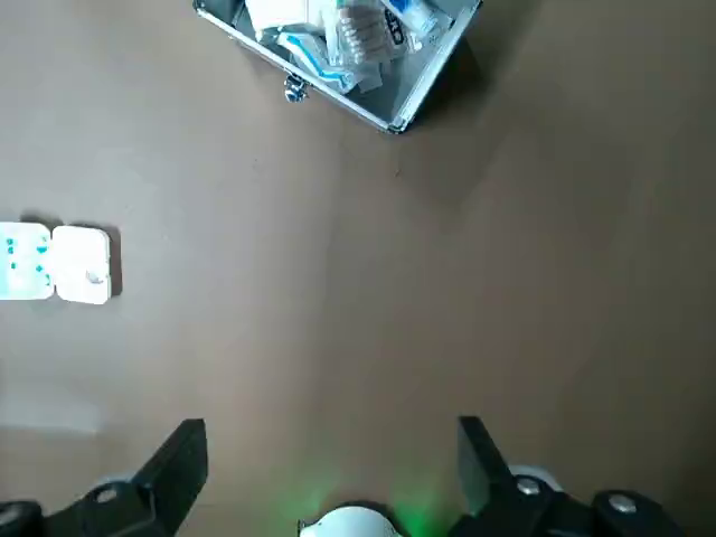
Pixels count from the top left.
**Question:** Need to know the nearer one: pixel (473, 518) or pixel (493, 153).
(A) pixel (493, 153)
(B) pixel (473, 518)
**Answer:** B

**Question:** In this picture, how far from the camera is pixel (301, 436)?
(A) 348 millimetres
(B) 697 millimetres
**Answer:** B

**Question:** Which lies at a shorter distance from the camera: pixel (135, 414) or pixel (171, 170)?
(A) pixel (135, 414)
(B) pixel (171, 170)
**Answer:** B

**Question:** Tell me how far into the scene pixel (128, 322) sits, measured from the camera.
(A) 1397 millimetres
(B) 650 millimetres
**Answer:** B

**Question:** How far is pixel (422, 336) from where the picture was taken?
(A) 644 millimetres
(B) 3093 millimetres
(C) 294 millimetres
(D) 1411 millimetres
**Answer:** A

